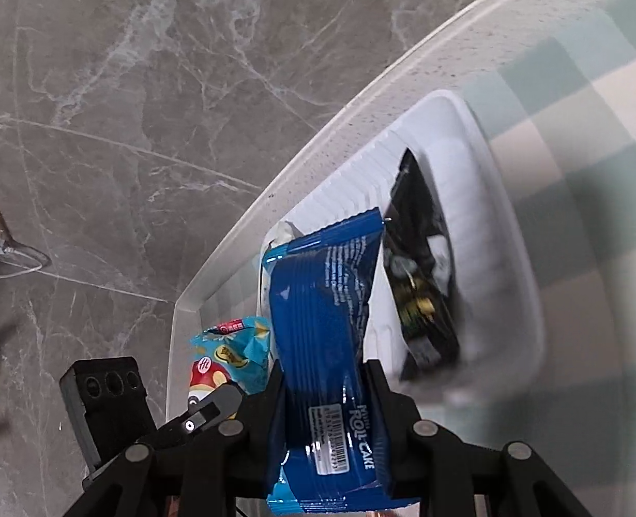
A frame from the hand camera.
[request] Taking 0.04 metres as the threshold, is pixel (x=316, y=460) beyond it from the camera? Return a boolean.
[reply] true
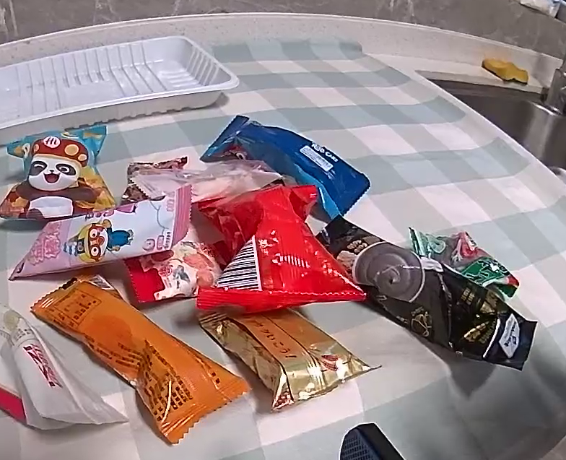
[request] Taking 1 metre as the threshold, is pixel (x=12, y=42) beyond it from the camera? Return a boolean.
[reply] false
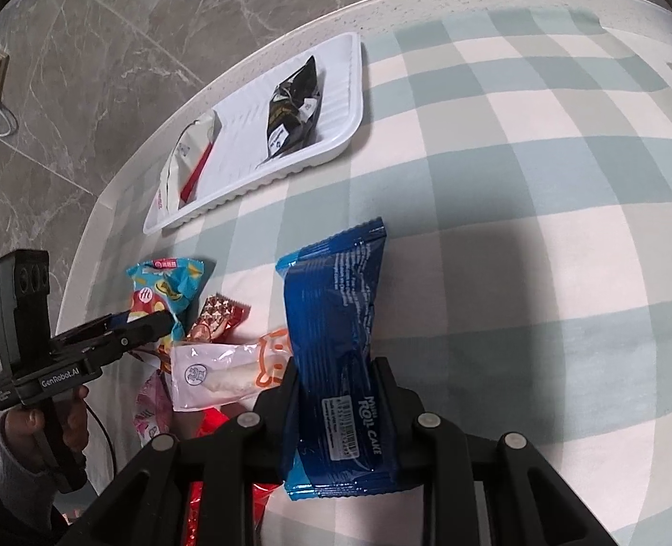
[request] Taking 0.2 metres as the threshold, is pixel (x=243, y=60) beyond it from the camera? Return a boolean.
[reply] true
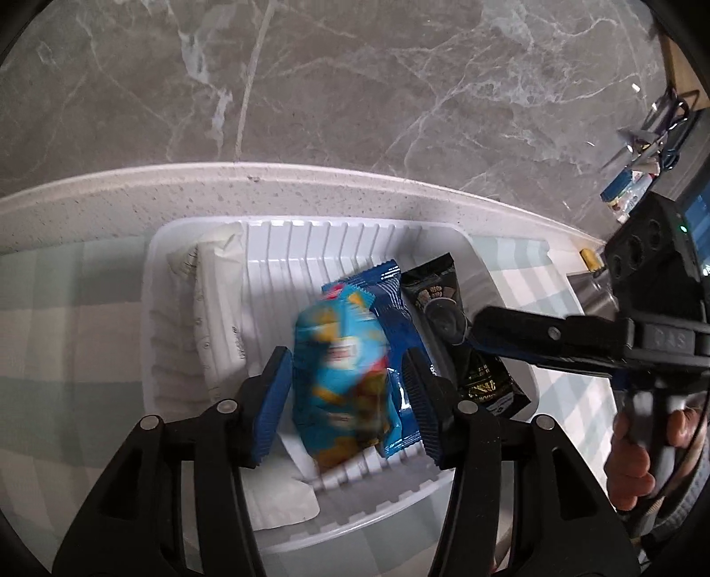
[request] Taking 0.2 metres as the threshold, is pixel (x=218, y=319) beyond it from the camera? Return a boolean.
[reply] false
